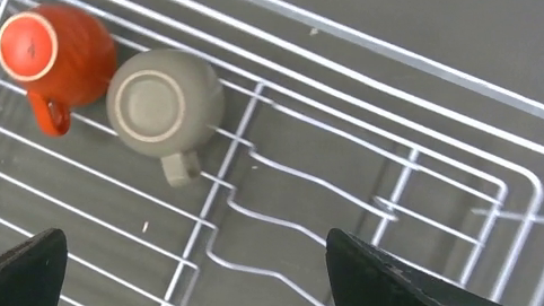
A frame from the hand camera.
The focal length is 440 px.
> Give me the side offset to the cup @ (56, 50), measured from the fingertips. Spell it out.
left by seventy-nine millimetres
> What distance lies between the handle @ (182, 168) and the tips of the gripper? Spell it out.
one hundred eleven millimetres
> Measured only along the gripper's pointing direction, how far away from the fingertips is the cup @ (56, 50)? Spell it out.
one hundred thirty-two millimetres
